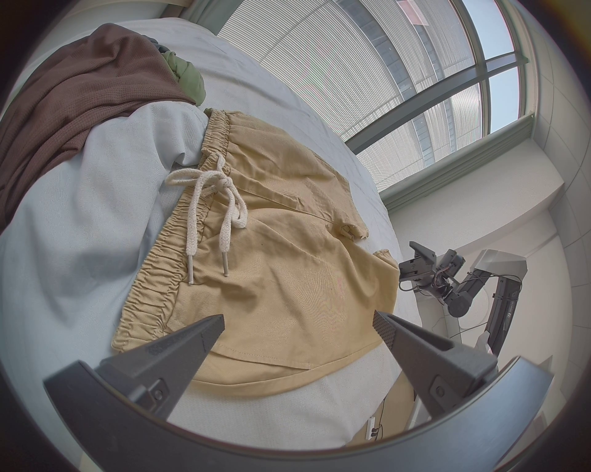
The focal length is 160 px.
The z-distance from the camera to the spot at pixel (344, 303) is 10 inches.
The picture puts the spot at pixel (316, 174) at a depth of 14 inches.
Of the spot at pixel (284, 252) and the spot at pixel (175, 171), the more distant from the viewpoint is the spot at pixel (284, 252).
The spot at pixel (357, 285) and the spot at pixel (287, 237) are 8 inches apart.
